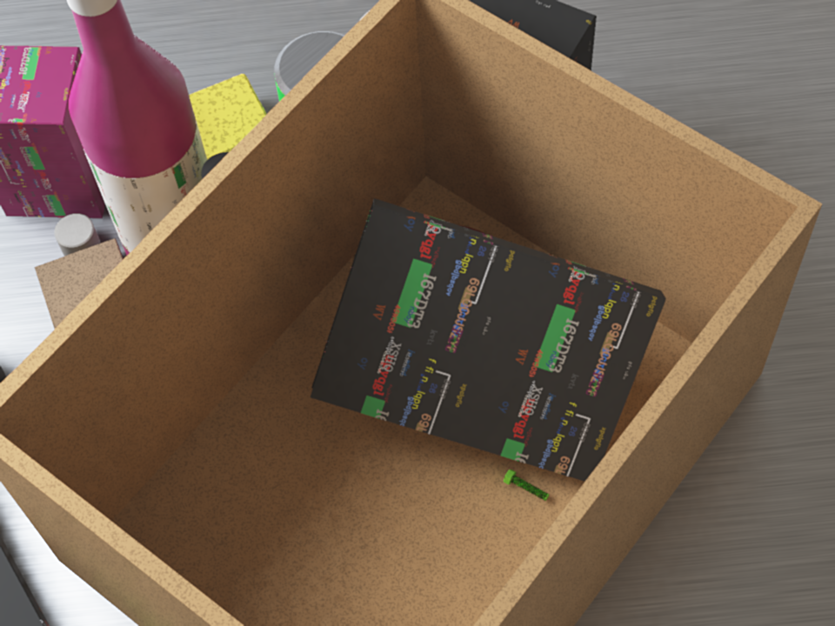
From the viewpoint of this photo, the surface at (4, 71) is 42.1 inches away.
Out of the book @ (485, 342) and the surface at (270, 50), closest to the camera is the book @ (485, 342).
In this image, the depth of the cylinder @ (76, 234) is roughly 44.0 inches.
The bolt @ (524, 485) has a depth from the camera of 40.4 inches.
